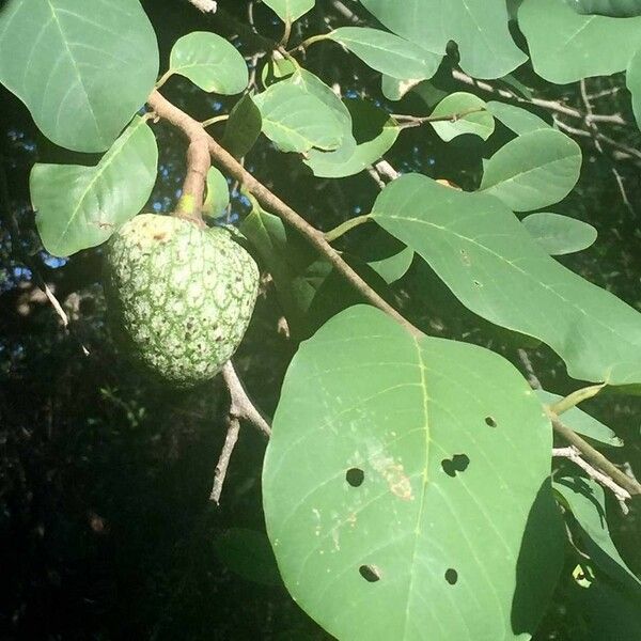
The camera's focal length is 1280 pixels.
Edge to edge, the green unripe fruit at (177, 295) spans 1.8 inches.
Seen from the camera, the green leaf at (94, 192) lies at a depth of 15.3 inches.
